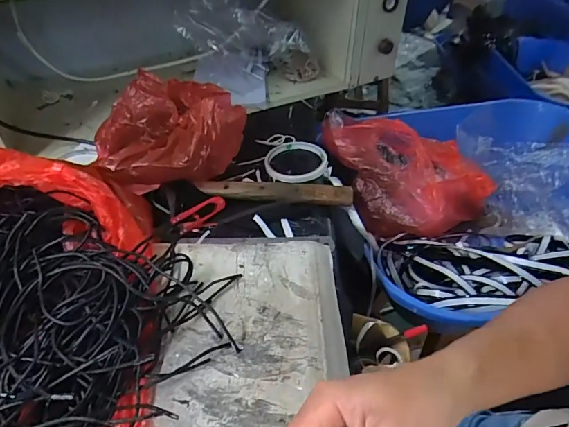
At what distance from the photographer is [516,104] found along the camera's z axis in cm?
90.0

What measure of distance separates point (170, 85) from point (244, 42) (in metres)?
0.180

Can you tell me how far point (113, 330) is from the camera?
1.018 ft

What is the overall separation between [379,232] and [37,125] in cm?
58.8

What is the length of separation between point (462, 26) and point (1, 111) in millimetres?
2026

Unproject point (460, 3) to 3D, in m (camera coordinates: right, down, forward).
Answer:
(1.030, -1.225, 2.370)

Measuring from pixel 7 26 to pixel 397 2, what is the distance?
65.1 centimetres

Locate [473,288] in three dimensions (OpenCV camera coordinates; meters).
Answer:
(0.269, 0.107, 0.576)

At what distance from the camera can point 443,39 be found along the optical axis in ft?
7.411

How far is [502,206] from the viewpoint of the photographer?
0.784 metres

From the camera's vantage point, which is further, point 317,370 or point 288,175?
point 288,175

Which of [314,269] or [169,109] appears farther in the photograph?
[169,109]

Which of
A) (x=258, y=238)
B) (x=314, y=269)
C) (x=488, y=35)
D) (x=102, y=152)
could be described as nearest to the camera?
(x=314, y=269)

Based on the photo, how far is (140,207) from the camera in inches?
17.66

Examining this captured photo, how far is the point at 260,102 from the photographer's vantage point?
679mm

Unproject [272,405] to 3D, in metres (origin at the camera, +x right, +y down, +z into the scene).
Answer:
(-0.009, 0.144, 0.303)

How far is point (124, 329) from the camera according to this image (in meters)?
0.316

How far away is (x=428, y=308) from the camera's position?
50.3cm

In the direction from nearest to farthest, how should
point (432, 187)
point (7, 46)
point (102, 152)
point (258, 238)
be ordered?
1. point (258, 238)
2. point (102, 152)
3. point (432, 187)
4. point (7, 46)

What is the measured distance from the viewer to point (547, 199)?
0.688 m

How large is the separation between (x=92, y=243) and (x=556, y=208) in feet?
2.330

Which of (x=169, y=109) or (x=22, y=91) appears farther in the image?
(x=22, y=91)

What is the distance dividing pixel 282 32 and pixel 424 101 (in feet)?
5.029
